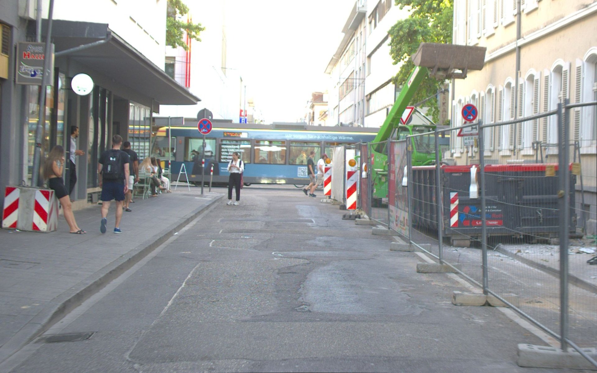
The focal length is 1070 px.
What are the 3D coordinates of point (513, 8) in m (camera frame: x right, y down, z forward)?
(6.60, -5.25, 32.38)

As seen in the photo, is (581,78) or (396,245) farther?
(581,78)

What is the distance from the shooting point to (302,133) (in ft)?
178

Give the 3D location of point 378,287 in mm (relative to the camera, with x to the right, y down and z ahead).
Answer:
(999, 1264, 12982)

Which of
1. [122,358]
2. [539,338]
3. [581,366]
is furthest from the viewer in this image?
[539,338]

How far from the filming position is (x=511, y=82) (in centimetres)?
3288

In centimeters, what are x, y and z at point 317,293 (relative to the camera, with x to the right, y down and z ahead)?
(24, 128, 1242)

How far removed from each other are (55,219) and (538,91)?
1564cm

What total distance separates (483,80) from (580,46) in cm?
1271

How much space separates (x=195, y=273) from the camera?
14.3 m

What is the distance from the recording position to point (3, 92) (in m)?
18.7

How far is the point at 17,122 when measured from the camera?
19.2 m

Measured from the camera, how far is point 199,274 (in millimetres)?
14183

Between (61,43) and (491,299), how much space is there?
10770mm

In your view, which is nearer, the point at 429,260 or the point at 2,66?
the point at 429,260

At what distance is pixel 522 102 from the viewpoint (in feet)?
102

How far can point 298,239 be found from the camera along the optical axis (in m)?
20.2

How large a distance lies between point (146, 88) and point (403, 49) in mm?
27580

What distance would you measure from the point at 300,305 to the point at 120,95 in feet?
66.2

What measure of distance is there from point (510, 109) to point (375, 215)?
6.42 metres

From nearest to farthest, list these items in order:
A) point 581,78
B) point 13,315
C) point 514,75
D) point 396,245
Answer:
point 13,315, point 396,245, point 581,78, point 514,75

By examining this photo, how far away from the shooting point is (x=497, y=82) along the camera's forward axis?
35.1 meters

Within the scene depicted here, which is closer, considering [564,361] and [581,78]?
[564,361]
